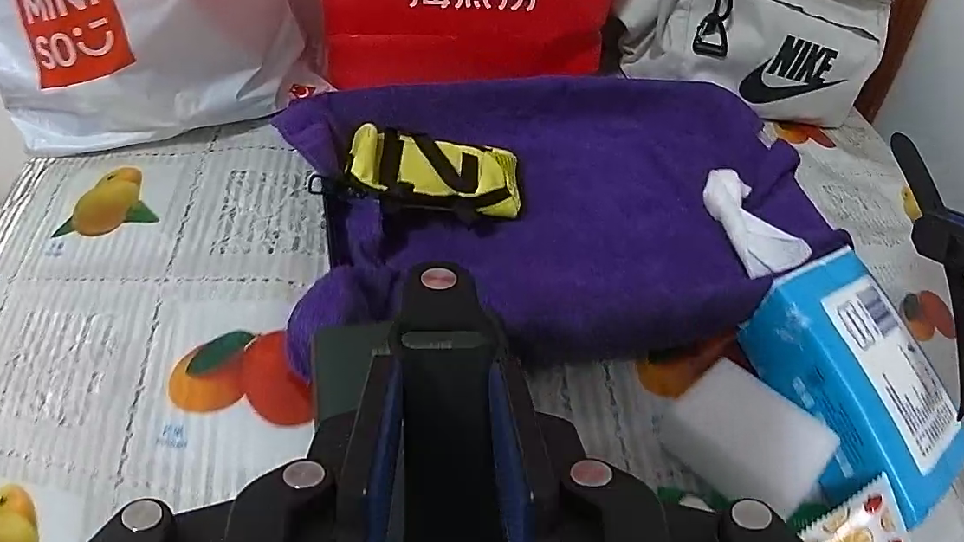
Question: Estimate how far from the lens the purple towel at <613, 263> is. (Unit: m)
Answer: 0.311 m.

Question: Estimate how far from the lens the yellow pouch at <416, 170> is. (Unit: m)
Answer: 0.316 m.

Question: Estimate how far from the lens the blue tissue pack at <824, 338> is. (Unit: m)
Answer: 0.214 m.

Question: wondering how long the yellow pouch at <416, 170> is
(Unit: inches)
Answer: 4.1 in.

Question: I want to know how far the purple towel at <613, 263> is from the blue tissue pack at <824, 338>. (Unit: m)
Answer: 0.136 m.

